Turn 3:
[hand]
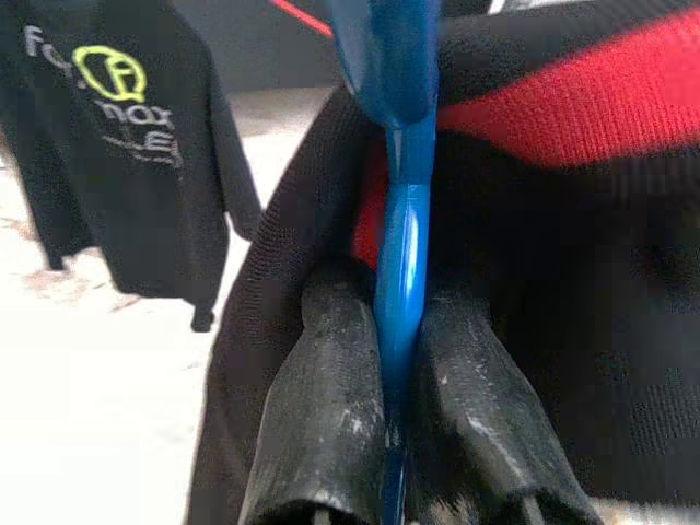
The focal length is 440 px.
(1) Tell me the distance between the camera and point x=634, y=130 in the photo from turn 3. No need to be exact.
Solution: 66 mm
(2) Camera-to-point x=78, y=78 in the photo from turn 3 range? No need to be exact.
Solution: 479 mm
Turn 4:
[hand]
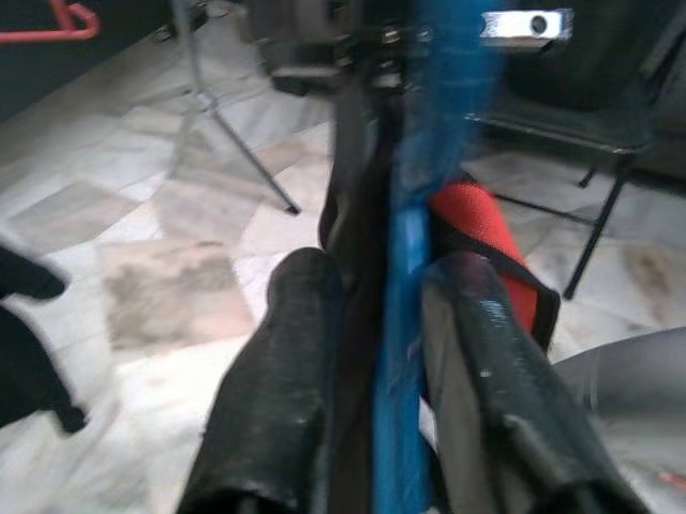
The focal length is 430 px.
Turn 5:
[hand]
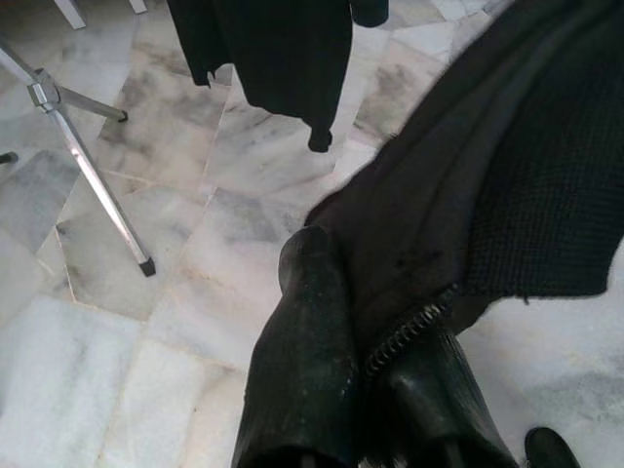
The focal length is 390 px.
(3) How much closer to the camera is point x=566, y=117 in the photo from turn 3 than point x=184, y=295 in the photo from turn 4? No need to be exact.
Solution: 937 mm
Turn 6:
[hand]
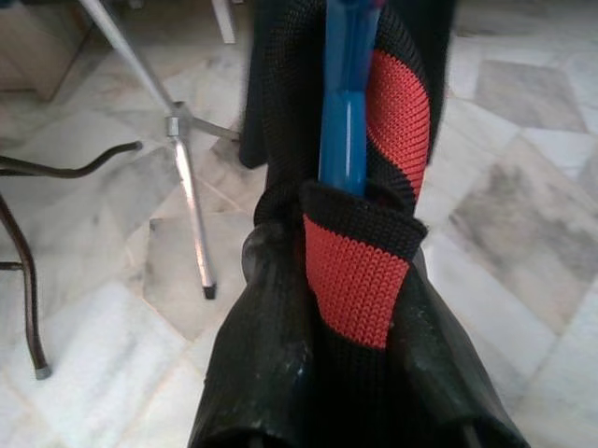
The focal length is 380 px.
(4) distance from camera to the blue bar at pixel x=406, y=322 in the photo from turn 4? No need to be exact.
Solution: 101 mm
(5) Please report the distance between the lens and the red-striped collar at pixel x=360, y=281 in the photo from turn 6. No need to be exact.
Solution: 56 mm
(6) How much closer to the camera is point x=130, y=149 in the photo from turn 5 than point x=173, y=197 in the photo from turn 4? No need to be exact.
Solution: 294 mm
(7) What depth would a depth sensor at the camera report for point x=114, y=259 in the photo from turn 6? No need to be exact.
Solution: 844 mm
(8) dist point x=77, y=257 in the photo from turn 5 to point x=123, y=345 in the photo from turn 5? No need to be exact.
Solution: 222 mm
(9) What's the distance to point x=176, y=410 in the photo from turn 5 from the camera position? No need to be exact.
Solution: 677 mm
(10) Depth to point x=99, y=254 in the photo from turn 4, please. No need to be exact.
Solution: 1080 mm
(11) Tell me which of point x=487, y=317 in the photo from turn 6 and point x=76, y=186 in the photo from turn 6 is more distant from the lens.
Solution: Point x=76, y=186 in the photo from turn 6
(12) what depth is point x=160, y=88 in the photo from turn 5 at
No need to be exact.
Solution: 996 mm
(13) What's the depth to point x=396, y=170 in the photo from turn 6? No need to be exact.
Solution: 67 mm
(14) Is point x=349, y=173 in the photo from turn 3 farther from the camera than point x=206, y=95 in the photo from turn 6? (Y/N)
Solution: N
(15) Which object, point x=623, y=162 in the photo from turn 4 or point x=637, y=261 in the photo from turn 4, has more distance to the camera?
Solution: Point x=637, y=261 in the photo from turn 4
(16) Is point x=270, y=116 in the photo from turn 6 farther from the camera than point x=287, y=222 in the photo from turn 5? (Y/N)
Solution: N
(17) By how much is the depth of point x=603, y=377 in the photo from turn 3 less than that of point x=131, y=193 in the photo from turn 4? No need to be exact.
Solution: 1128 mm
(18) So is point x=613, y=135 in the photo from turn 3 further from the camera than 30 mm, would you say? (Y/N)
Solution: Y
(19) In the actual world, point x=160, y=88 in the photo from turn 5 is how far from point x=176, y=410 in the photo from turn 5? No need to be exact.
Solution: 767 mm
